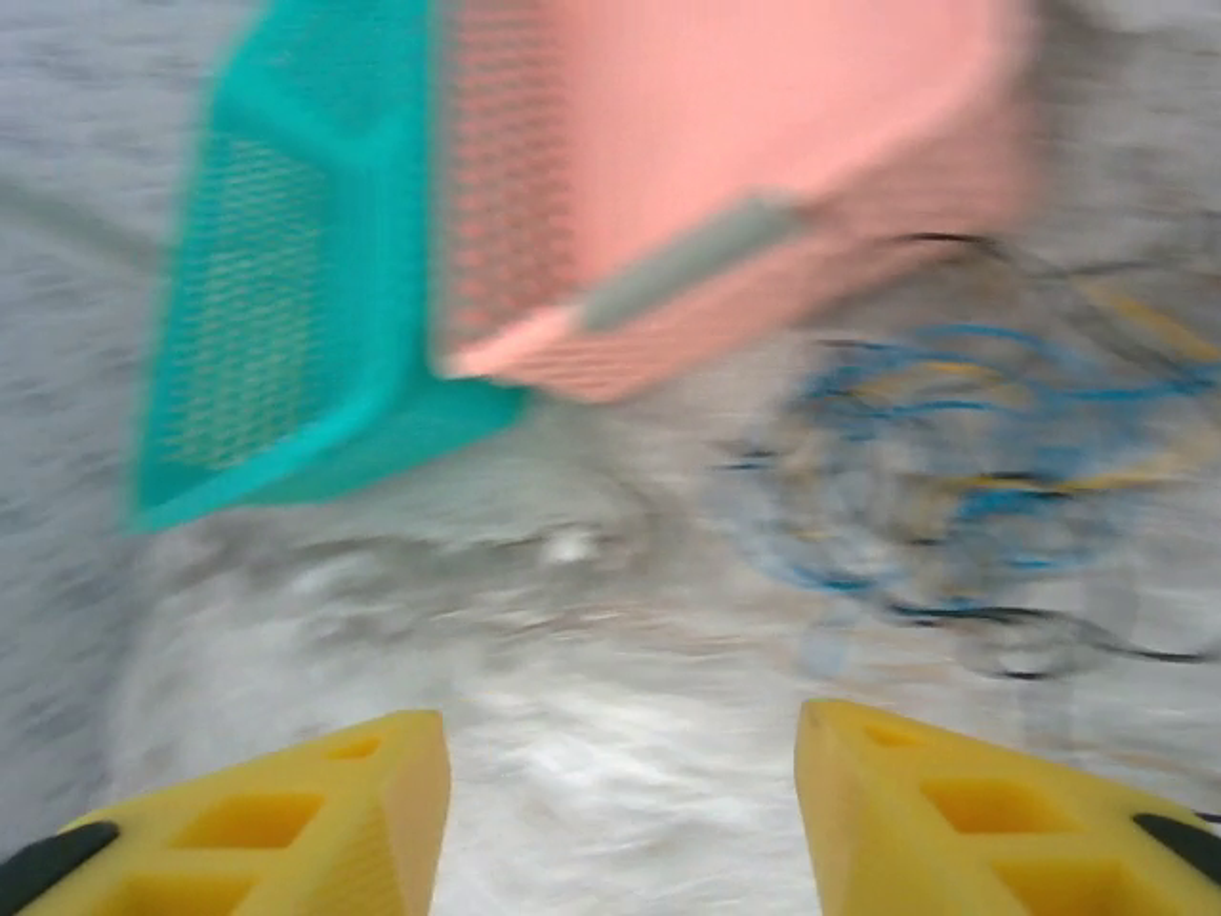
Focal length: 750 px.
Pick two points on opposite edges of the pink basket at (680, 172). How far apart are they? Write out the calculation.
Real size ≈ 22.0 cm
Edges: (443, 200), (1029, 200)
Size in pixels = 1029 - 443 = 586 px
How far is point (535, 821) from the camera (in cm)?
31.4
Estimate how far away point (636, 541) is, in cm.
31.5
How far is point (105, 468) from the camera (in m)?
0.73
